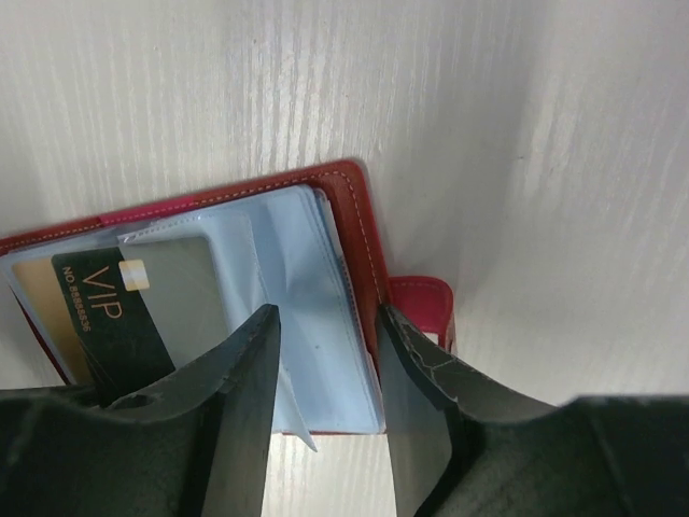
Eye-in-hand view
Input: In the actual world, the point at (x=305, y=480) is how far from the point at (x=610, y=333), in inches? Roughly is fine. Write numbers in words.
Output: six inches
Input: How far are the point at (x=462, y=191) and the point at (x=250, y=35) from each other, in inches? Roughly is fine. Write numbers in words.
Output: three inches
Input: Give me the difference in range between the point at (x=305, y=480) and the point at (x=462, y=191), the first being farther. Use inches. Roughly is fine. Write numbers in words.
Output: three inches
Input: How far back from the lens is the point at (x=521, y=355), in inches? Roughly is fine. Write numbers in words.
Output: six inches
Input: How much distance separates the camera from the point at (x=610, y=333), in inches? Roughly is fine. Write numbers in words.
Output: six inches
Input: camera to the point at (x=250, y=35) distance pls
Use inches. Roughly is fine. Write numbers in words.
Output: five inches
